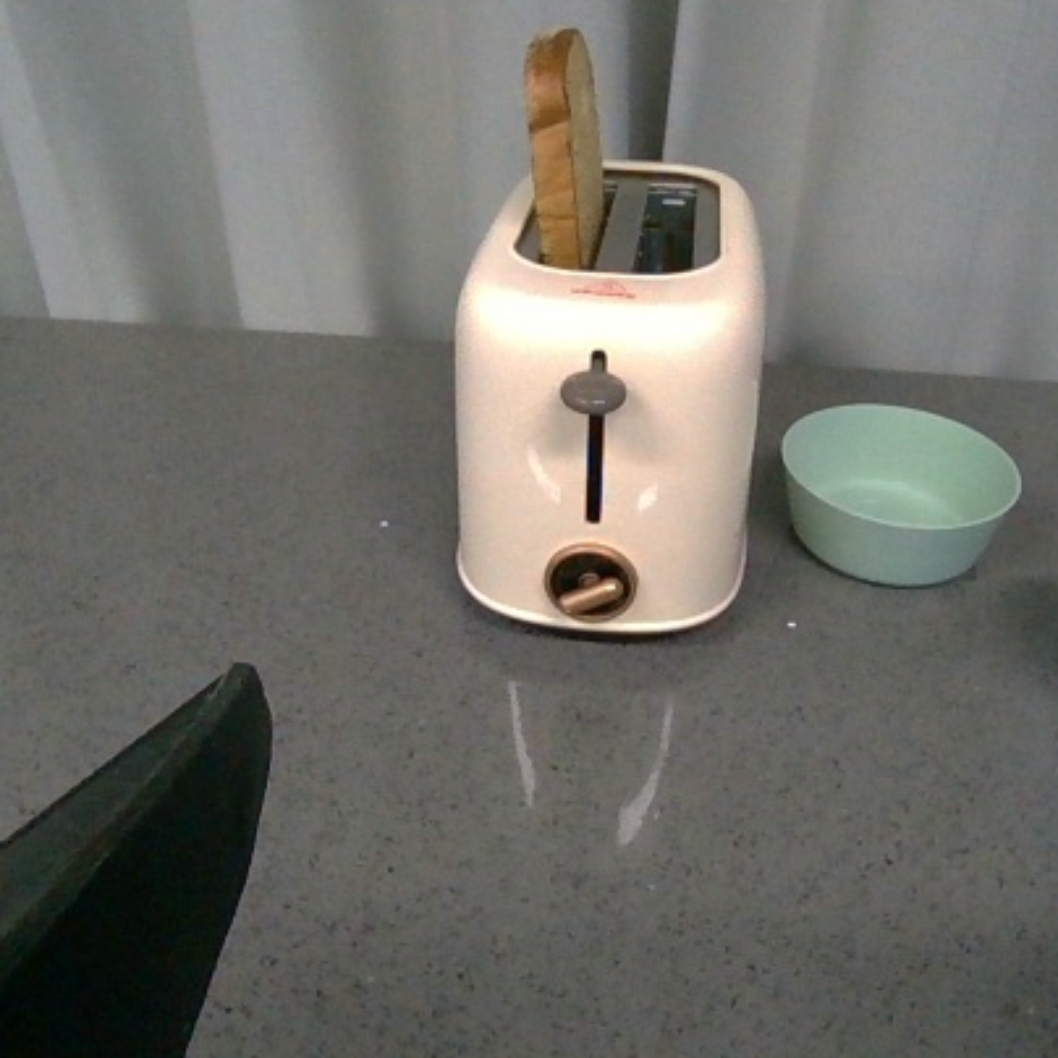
### narrower than 10 inches, the mint green bowl at (x=899, y=491)?
a. Yes b. No
a.

### Using depth, how far is the mint green bowl at (x=899, y=491) from the cream toaster at (x=603, y=412)?
a. 10.6 inches b. 18.7 inches
a.

